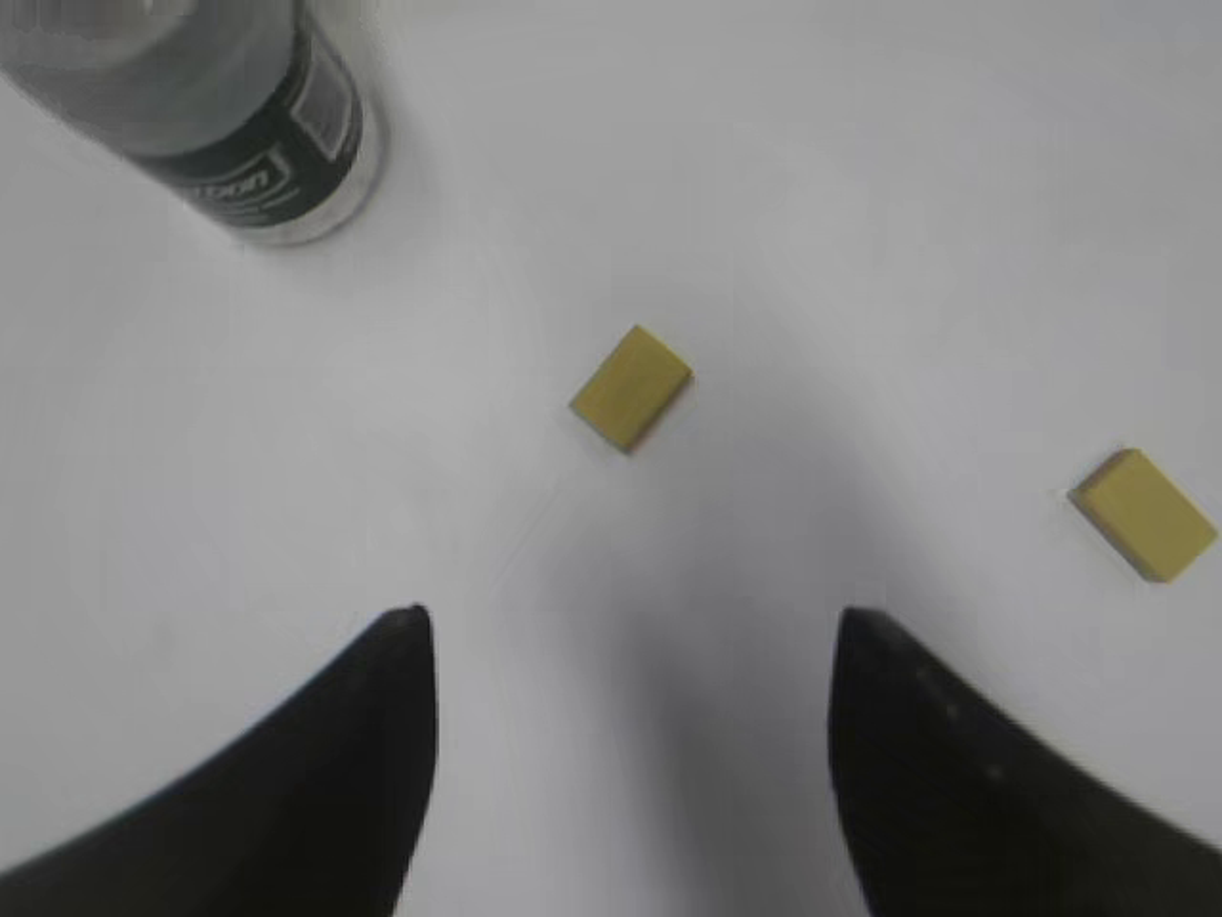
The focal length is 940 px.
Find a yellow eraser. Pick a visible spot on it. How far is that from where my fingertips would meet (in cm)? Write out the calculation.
Where the fingertips would meet: at (628, 671), depth ≈ 12.0 cm
Yellow eraser: at (631, 388), depth ≈ 26.8 cm
Ahead = object depth - fingertip depth = 26.8 - 12.0 = 14.8 cm
Right of the fingertips ≈ 0.3 cm
Down from the fingertips ≈ -4.2 cm
Total distance = √(ahead² + right² + down²) = √(14.8² + 0.3² + (-4.2)²) = 15.4 cm
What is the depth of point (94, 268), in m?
0.285
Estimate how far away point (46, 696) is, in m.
0.274
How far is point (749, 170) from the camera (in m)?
0.283
